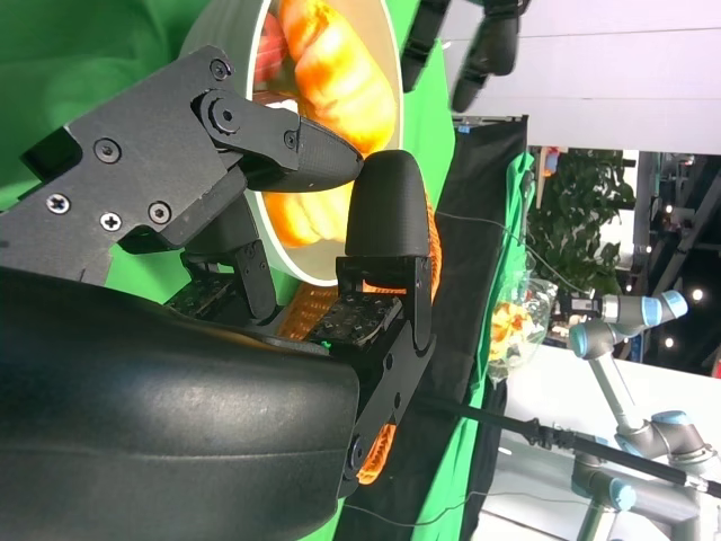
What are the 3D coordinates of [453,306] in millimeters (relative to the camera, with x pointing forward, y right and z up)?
(1011, 202, -84)

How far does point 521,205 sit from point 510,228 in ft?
0.32

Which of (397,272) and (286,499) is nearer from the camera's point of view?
(286,499)

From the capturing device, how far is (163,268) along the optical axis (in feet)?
0.90

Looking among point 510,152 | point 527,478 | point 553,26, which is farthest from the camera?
point 553,26

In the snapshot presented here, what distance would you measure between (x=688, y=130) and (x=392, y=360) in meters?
2.88

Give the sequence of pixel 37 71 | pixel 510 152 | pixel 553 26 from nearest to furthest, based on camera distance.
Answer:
1. pixel 37 71
2. pixel 510 152
3. pixel 553 26

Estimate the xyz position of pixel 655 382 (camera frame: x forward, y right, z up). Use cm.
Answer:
(175.1, 117.0, -45.8)

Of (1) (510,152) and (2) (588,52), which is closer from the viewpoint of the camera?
(1) (510,152)

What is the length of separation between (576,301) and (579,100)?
5.658 ft

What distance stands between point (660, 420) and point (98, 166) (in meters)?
1.82

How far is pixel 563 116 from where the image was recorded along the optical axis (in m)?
2.53

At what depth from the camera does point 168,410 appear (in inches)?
2.13

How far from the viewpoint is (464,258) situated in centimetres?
106.1

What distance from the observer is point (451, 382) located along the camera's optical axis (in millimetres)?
917

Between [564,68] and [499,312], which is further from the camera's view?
[564,68]

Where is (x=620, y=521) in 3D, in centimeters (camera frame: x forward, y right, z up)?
(144.7, 85.1, -84.2)

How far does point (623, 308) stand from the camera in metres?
1.12

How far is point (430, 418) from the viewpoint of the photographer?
0.89m

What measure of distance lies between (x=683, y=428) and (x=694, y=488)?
0.88 meters

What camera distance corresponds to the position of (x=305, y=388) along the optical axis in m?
0.07

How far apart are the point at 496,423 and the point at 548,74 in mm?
2157

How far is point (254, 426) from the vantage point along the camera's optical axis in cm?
6.3
